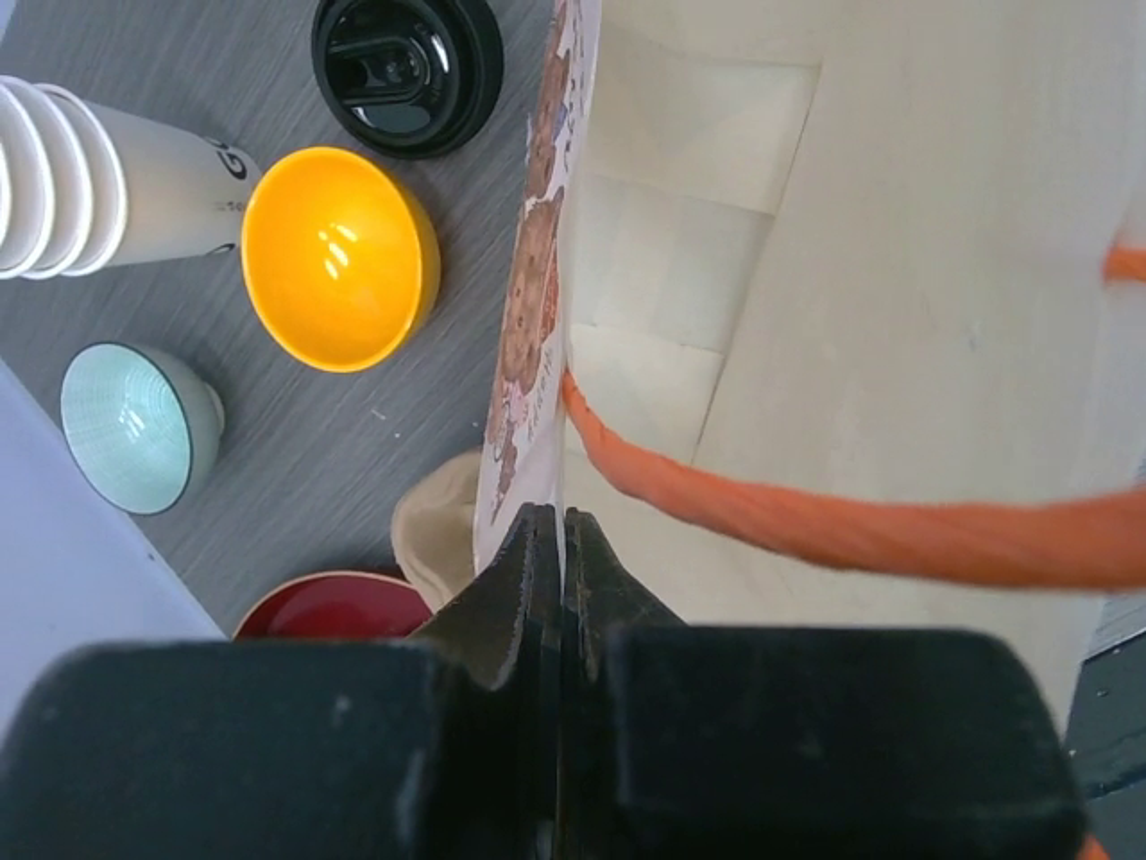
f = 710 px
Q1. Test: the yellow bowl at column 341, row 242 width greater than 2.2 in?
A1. yes

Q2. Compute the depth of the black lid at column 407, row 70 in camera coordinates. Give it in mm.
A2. 334 mm

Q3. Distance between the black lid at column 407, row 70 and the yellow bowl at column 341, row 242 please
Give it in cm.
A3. 9.9 cm

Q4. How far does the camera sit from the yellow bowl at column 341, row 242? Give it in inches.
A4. 15.2 in

